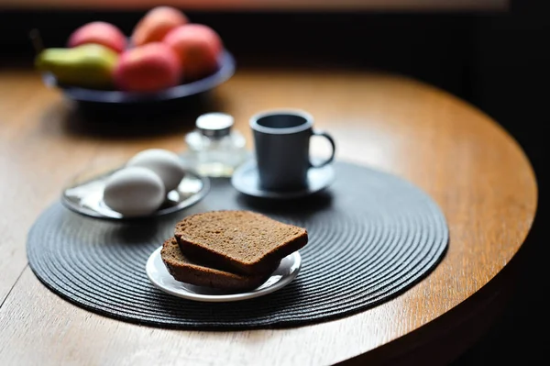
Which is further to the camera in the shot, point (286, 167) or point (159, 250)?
point (286, 167)

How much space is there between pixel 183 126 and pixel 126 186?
423 millimetres

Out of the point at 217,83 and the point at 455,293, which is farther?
the point at 217,83

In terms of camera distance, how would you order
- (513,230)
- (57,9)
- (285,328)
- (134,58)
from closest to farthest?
(285,328)
(513,230)
(134,58)
(57,9)

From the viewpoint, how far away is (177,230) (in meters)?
0.87

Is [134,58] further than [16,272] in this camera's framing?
Yes

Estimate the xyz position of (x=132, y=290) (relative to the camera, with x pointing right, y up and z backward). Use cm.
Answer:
(-16, -12, -84)

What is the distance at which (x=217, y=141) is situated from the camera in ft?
3.83

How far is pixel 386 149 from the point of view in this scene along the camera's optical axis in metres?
1.26

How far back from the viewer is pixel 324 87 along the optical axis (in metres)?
1.56

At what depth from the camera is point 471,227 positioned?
0.98m

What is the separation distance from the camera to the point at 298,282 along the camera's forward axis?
2.78ft

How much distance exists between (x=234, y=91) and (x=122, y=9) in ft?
1.60

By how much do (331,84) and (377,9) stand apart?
0.32 m

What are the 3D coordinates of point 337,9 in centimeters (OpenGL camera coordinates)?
(15, 40, -180)

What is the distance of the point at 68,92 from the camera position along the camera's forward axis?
1414 mm

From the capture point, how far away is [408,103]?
4.83 feet

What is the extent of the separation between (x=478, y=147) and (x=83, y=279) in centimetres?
69

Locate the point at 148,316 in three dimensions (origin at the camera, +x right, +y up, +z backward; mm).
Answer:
(-129, -136, -786)

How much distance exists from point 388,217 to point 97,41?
2.47 feet

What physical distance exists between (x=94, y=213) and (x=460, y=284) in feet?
1.54

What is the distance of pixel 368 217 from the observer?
101cm

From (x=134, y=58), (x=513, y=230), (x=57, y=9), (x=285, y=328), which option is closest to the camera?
(x=285, y=328)
